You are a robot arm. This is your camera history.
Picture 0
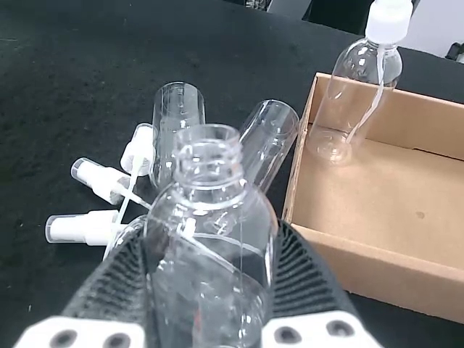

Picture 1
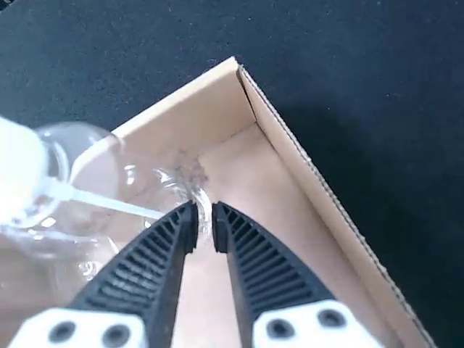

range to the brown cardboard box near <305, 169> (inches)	4.6
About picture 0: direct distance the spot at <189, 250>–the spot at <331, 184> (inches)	7.8
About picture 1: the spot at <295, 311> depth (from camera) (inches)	3.1
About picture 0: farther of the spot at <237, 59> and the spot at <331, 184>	spot at <237, 59>
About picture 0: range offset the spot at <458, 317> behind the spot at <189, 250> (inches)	3.5
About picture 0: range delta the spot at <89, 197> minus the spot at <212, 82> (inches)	-4.2
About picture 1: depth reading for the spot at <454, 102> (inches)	5.8
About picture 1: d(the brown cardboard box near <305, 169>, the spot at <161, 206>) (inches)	3.0
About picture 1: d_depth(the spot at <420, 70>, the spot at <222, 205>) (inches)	1.1
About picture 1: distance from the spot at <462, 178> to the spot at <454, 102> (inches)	1.3
